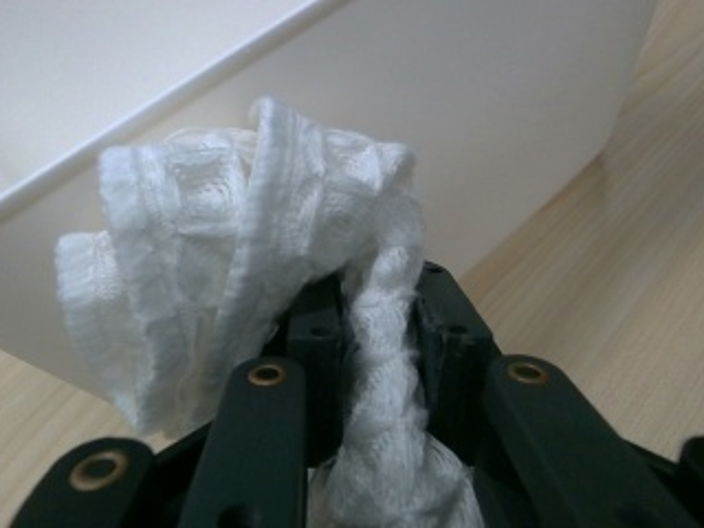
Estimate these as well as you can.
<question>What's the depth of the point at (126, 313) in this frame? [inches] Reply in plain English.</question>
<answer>Looking through the camera, the point at (126, 313) is about 3.0 in away.</answer>
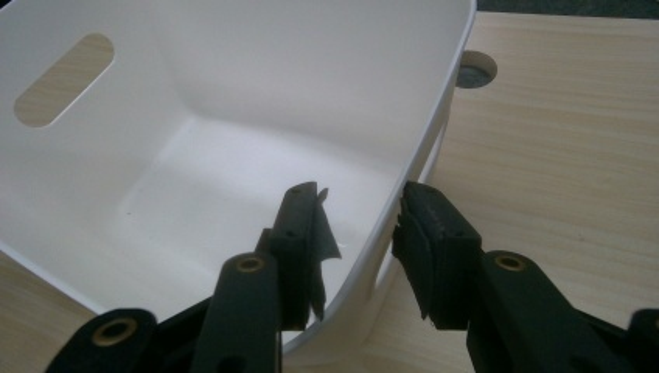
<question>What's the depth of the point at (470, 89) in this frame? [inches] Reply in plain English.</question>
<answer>Looking through the camera, the point at (470, 89) is about 11.4 in away.</answer>
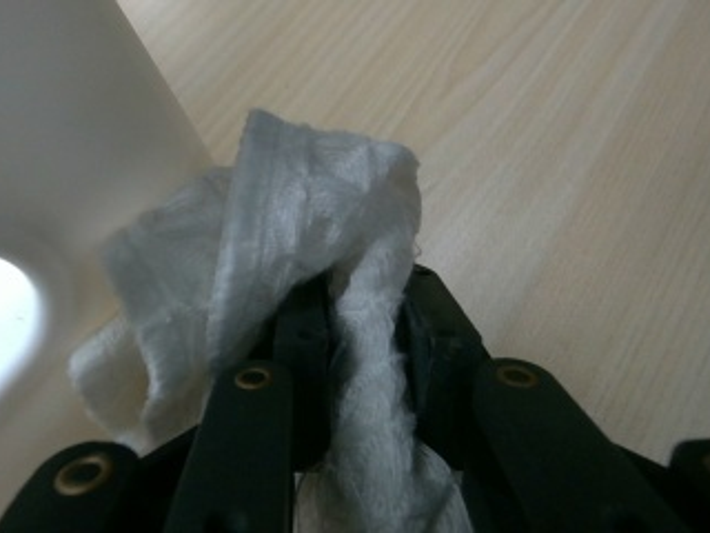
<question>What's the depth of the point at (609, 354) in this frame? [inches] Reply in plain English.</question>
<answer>Looking through the camera, the point at (609, 354) is about 5.5 in away.</answer>
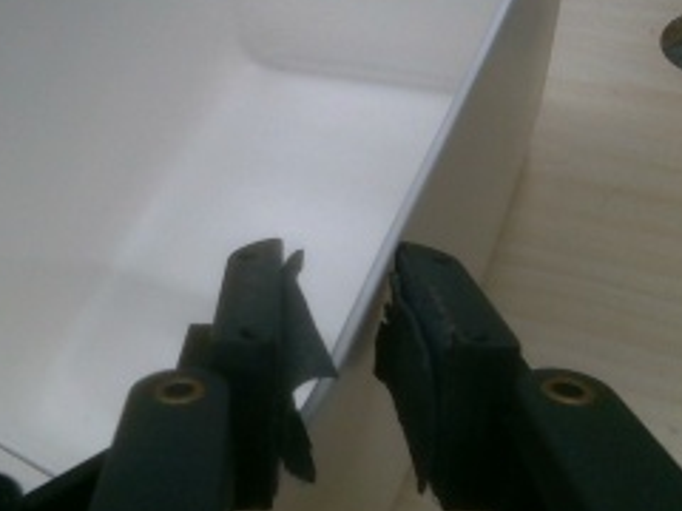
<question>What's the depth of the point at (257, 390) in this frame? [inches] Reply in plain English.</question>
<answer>Looking through the camera, the point at (257, 390) is about 3.0 in away.</answer>
